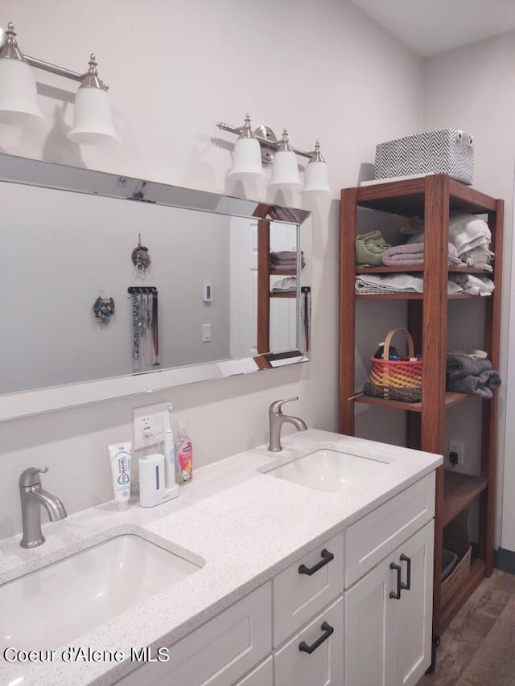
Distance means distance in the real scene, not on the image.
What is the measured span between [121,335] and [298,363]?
830 mm

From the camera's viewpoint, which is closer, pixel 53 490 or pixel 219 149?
pixel 53 490

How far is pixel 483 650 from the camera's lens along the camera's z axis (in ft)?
6.64

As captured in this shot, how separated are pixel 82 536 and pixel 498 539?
220 cm

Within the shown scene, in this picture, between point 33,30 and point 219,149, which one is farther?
point 219,149

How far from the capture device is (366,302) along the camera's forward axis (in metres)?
2.36

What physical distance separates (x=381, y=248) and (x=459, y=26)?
3.93ft

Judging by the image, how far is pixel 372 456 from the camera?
1794 mm

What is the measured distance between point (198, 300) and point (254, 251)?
0.32 metres

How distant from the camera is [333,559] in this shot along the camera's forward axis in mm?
1271

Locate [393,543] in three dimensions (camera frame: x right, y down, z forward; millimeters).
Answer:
(410, 607, 1542)

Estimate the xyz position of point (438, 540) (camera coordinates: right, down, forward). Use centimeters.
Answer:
(70, 77, 197)

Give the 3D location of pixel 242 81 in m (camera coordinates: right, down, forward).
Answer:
(-0.05, -0.87, 1.70)

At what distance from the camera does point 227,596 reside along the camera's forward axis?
96 centimetres

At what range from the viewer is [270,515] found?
128 cm

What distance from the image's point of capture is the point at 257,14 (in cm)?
174

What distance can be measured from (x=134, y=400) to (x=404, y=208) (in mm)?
1610

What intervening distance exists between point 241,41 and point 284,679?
184cm

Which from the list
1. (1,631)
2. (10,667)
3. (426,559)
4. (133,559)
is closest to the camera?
(10,667)

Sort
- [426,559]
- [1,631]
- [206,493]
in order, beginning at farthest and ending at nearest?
1. [426,559]
2. [206,493]
3. [1,631]

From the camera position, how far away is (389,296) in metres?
2.06

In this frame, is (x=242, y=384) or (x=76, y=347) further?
(x=242, y=384)

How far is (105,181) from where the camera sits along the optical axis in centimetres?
130
